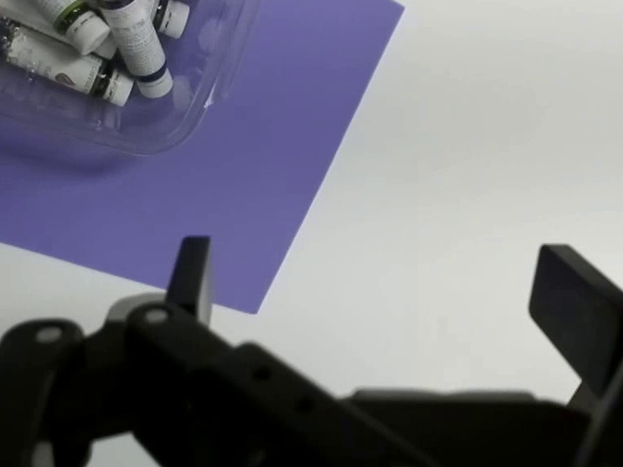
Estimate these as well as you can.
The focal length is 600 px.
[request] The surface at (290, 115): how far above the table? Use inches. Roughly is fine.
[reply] About 0 inches
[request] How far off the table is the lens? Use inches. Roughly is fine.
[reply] About 16 inches
